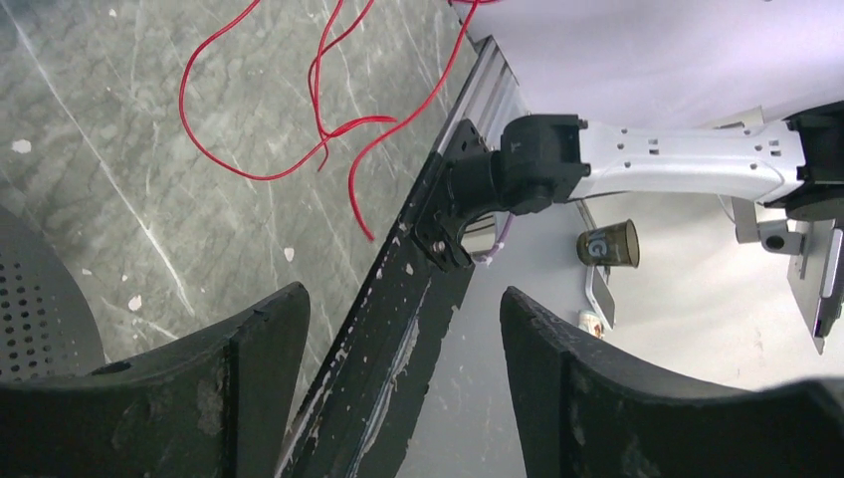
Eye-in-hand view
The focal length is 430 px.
By how much, and which way, is the dark grey perforated spool near (51, 346) off to the side of the gripper?
A) 0.134 meters right B) 0.134 meters left
Answer: B) 0.134 meters left
